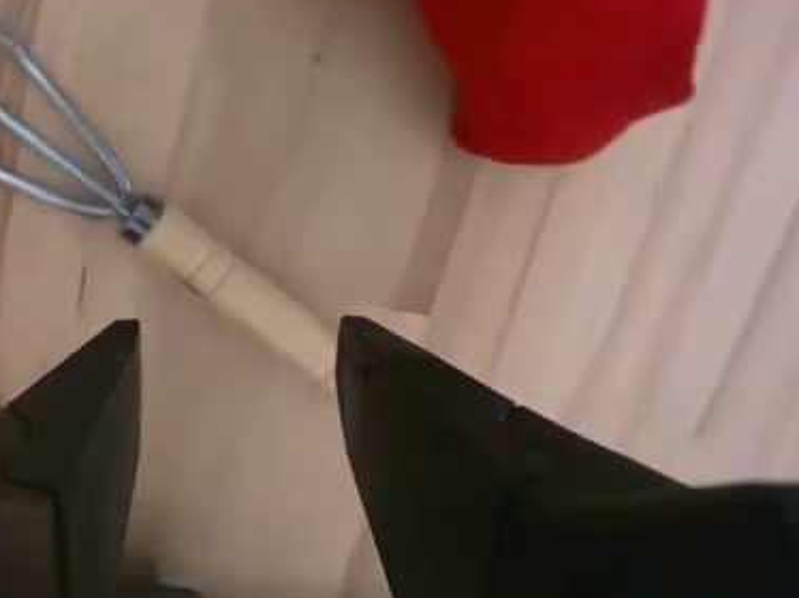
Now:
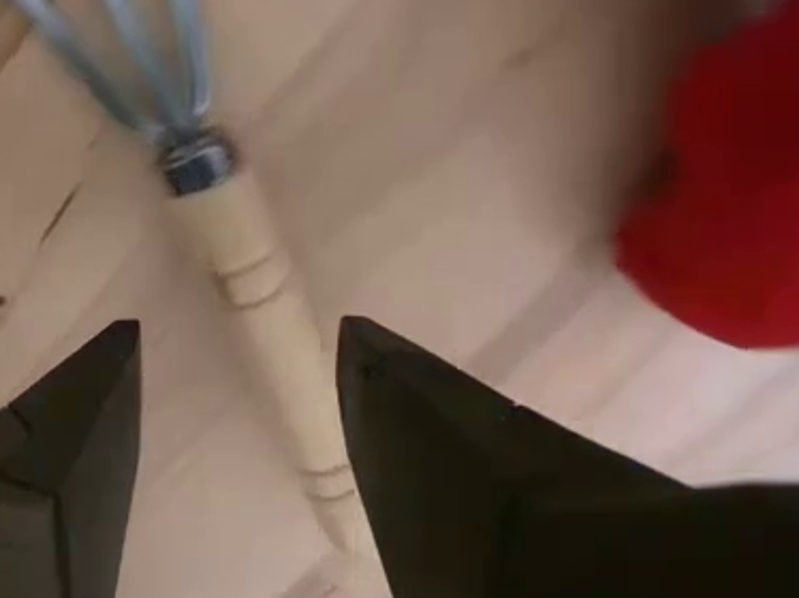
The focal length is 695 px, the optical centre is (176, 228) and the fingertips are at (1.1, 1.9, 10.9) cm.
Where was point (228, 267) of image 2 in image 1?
[188, 272]
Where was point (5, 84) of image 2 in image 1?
[13, 227]
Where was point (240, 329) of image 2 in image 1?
[216, 306]
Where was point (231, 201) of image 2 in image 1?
[169, 232]
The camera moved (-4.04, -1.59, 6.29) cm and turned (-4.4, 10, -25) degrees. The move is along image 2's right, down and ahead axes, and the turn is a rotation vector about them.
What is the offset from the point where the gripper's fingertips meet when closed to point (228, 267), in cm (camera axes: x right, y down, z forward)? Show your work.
Match in image 1: (188, 272)
Lens distortion: small
Without the rotation = (188, 272) rotated by (4.4, -10, 25) degrees = (61, 195)
Parallax in x = 61 - 228 = -167 px
Pixels from centre = 61 - 176 = -115 px
Depth = (focal length * move right - pixels from centre * move ahead) / parallax = (695 * (-4.04) - (-115) * 6.29) / (-167) = (-2807.8 - (-723.35)) / (-167) = -2084.45 / (-167) = 12.5 cm
Right of the camera = (x - centre x) * depth / focal length = (228 - 176) * 12.5 / 695 = 0.9 cm
Down from the camera = (y - centre y) * depth / focal length = (267 - 228) * 12.5 / 695 = 0.7 cm
From the fingertips = (right, down, depth) - fingertips = (0.9, 0.7, 12.5) - (1.1, 1.9, 10.9) = (-0.2, -1.2, 1.6) cm
Would closing now pinch that exact spot? no
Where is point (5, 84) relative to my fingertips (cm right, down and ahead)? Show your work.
Match in image 1: (13, 227)
Lens distortion: small
Without the rotation = (13, 227) rotated by (4.4, -10, 25) degrees = (-91, 73)
Parallax in x = -91 - 5 = -96 px
Pixels from centre = -91 - 176 = -267 px
Depth = (focal length * move right - pixels from centre * move ahead) / parallax = (695 * (-4.04) - (-267) * 6.29) / (-96) = (-2807.8 - (-1679.43)) / (-96) = -1128.37 / (-96) = 11.8 cm
Right of the camera = (x - centre x) * depth / focal length = (5 - 176) * 11.8 / 695 = -2.9 cm
Down from the camera = (y - centre y) * depth / focal length = (84 - 228) * 11.8 / 695 = -2.4 cm
From the fingertips = (right, down, depth) - fingertips = (-2.9, -2.4, 11.8) - (1.1, 1.9, 10.9) = (-4.0, -4.3, 0.9) cm
Would closing now pinch that exact spot? no
